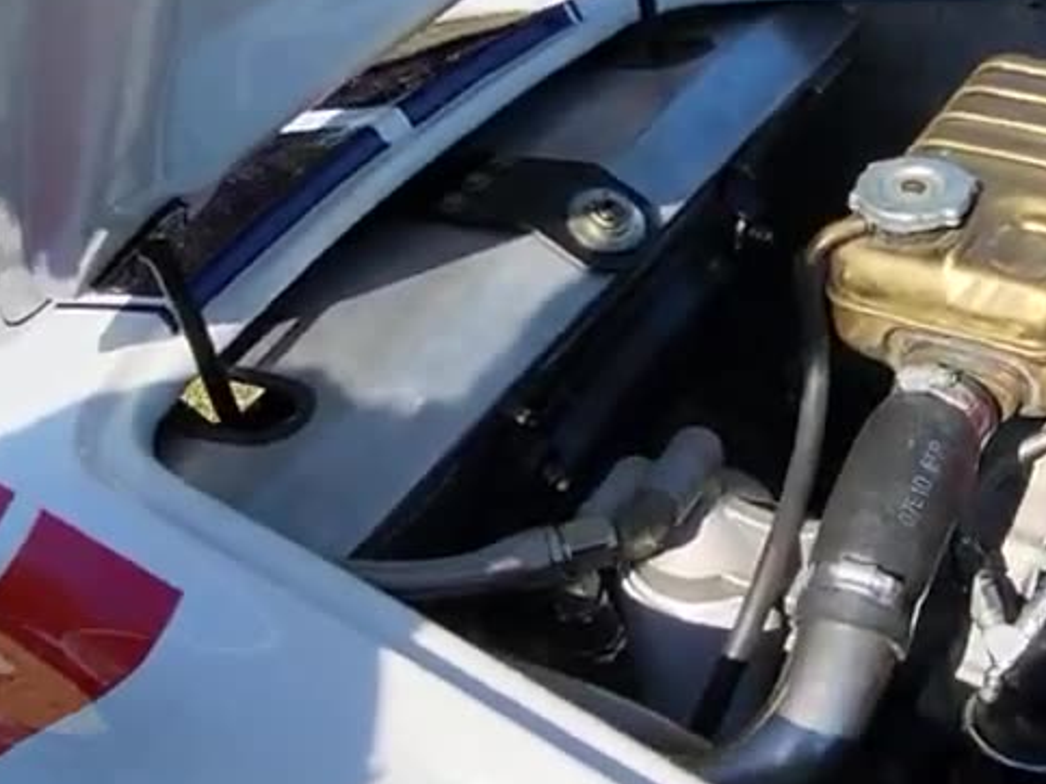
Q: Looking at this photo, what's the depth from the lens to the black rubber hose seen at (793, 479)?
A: 48.8 in or so.
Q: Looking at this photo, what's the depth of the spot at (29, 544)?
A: 41.8 in or so.
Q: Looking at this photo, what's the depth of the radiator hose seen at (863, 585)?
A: 44.8 in or so.
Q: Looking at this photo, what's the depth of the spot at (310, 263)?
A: 48.4 in or so.
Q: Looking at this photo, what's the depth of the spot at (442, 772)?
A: 37.8 in or so.
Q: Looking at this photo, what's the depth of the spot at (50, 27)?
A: 36.5 in or so.
